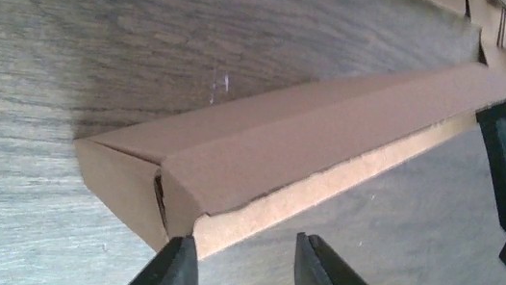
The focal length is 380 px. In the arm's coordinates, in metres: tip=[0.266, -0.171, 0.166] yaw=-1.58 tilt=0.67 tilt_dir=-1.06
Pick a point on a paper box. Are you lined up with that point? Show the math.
Paper box: pixel (219, 173)
Where the gripper would land if it went straight down: (208, 231)
Offset right in the image ~ 0.005 m
Offset up in the image ~ 0.016 m
Image right, in the arm's axes = (cos(yaw), sin(yaw)) = (cos(-1.58), sin(-1.58)) = (-0.009, -1.000)
Image up, in the arm's axes = (-sin(yaw), cos(yaw)) = (1.000, -0.009)
Move = offset right * image right + offset up * image up = 0.005 * (-0.009, -1.000) + 0.016 * (1.000, -0.009) = (0.016, -0.005) m
Target = tip + move = (0.266, -0.171) + (0.016, -0.005) = (0.282, -0.176) m
Length of the move = sqrt(0.016**2 + (-0.005)**2) = 0.017 m
Lined up (within 0.02 m)? 0.017 < 0.02, so yes
